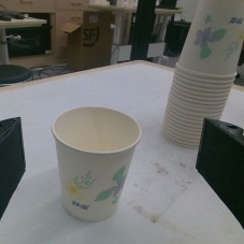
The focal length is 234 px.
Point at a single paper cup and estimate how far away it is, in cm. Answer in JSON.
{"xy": [96, 161], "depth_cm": 15.6}
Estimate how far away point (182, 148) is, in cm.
31.2
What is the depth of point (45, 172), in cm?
25.4
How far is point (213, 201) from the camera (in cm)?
23.2
